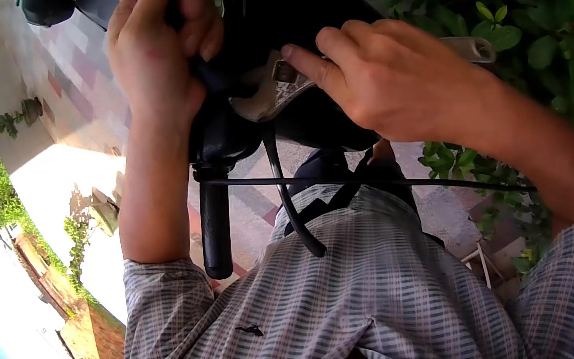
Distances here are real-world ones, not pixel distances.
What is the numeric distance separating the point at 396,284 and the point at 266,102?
207mm

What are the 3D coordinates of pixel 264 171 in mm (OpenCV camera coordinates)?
(-149, -53, 1619)

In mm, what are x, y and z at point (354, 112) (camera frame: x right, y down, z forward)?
(43, -42, 146)

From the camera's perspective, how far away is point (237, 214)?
201.6cm

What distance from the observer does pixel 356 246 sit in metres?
0.282

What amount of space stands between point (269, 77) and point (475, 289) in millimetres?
290

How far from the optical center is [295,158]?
4.922ft

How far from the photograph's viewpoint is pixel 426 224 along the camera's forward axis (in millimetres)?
1419

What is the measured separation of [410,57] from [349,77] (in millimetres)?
43

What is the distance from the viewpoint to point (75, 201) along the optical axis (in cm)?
273.9

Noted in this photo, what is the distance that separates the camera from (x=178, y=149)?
0.197 meters

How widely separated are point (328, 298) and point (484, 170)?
613mm

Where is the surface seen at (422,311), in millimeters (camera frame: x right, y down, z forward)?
(123, 118, 172)

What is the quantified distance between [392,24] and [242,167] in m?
1.588

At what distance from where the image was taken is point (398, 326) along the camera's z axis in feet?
0.534

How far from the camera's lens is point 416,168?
4.019 feet

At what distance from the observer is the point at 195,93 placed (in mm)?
167

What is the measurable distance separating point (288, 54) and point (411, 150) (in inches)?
50.13
